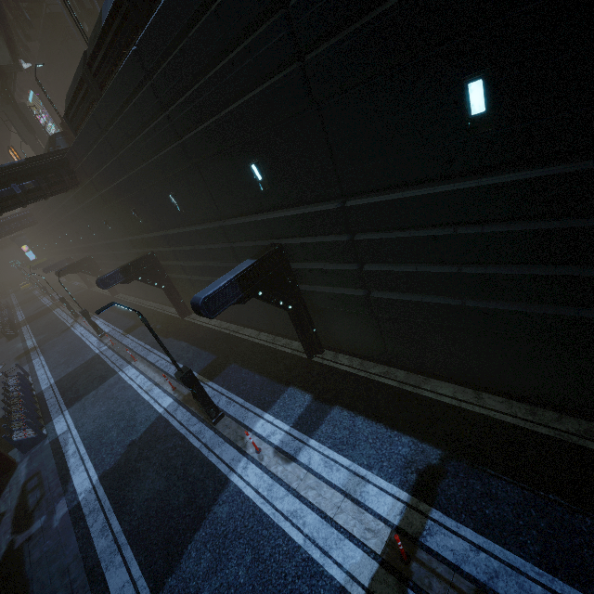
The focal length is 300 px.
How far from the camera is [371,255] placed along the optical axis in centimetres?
808

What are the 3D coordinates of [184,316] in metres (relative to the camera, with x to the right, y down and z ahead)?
(-7.87, 1.33, 20.72)

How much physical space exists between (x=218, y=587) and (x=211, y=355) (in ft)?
31.5

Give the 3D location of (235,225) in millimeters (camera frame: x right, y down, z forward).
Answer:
(-2369, -2725, 11398)

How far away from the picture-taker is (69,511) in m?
9.94

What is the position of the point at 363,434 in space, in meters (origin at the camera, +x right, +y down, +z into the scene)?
(1.91, 3.98, 8.57)

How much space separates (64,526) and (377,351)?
38.3ft

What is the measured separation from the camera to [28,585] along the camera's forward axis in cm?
827

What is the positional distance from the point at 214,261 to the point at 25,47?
1732 inches

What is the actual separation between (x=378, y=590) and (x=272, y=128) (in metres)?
10.7

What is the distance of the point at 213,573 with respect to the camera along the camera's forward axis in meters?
6.94

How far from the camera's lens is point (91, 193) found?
20.0 meters

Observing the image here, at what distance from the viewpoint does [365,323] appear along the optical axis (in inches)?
400

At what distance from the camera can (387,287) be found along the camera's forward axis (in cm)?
835

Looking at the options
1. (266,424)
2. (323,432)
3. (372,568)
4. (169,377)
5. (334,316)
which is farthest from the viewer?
(169,377)

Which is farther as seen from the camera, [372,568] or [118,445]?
[118,445]

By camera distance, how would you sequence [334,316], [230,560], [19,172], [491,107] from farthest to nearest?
[19,172], [334,316], [230,560], [491,107]

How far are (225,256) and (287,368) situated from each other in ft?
18.2

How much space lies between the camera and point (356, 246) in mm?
8219

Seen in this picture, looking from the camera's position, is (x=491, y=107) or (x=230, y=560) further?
(x=230, y=560)

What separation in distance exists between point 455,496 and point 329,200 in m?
7.83

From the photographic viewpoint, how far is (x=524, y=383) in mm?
7570

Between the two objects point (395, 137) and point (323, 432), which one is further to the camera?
point (323, 432)
